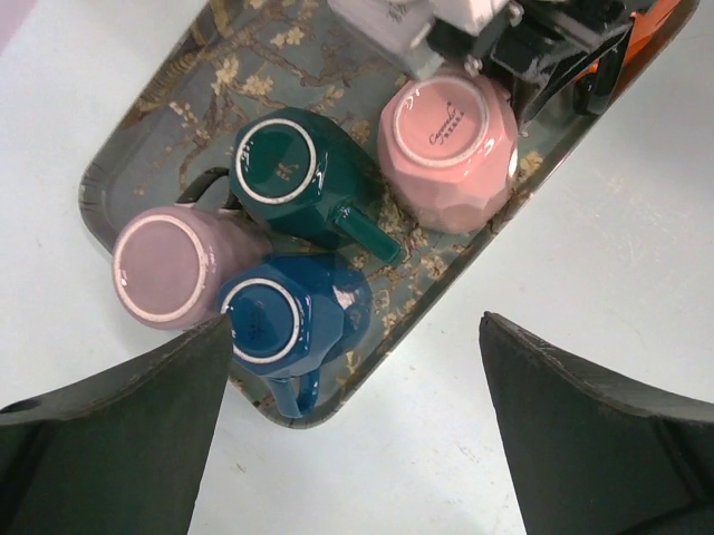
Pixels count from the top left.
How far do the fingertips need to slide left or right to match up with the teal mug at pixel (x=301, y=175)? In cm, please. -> left: 3.0
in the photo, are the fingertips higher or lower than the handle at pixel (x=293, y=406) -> higher
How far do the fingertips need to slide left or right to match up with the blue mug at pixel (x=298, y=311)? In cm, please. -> left: 3.1
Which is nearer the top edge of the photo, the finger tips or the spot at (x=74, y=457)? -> the finger tips
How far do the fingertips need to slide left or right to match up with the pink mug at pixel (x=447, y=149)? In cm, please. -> right: 4.6
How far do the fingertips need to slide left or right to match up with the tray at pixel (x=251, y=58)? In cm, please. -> left: 9.0
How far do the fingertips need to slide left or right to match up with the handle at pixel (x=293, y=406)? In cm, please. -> left: 4.3
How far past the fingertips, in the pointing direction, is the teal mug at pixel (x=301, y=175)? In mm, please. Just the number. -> 108
